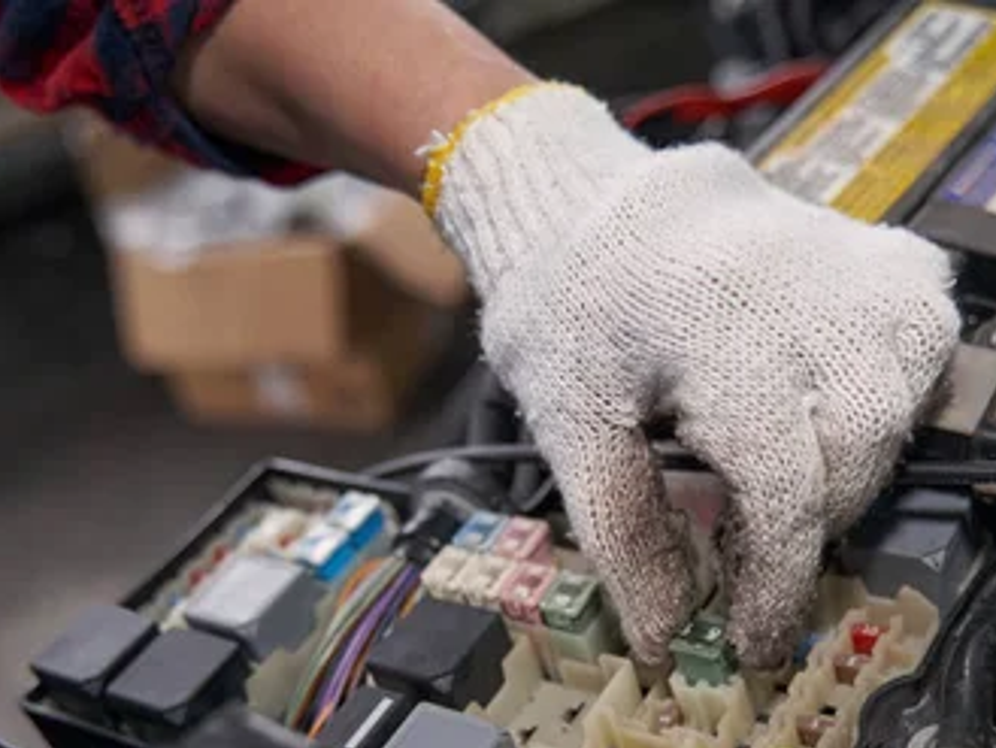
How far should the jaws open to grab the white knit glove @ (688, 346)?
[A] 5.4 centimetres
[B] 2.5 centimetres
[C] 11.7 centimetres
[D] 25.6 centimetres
[C]
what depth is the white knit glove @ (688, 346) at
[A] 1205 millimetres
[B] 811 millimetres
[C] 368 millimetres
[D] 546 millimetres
[D]
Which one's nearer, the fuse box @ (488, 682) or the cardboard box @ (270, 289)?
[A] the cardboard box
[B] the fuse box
[B]
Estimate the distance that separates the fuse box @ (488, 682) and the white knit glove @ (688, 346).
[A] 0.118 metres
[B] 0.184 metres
[A]
